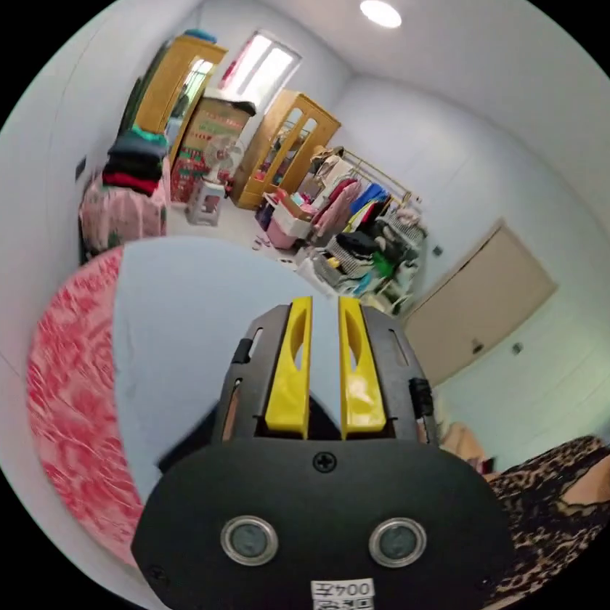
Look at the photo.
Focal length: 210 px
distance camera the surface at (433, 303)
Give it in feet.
roughly 7.4 ft
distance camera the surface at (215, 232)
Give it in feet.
roughly 7.6 ft
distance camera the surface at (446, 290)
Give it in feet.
roughly 6.9 ft
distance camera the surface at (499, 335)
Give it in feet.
roughly 5.7 ft
